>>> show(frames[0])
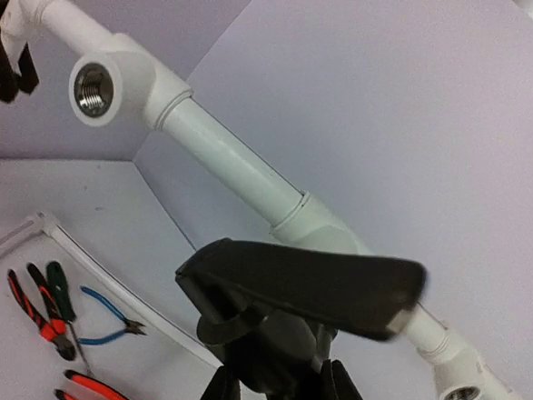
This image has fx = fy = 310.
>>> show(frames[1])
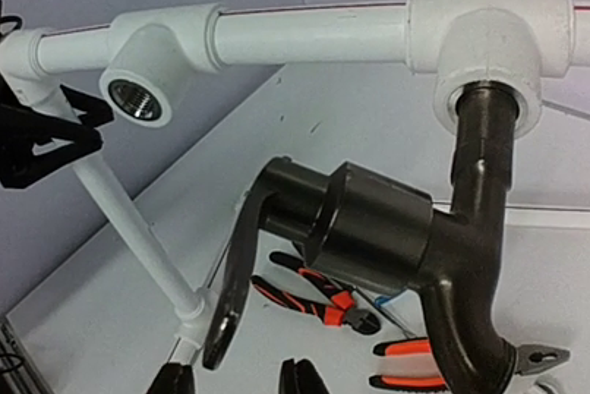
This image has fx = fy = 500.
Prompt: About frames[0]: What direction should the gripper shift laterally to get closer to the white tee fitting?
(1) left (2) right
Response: (1) left

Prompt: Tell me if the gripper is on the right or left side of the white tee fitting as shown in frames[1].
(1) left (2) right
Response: (1) left

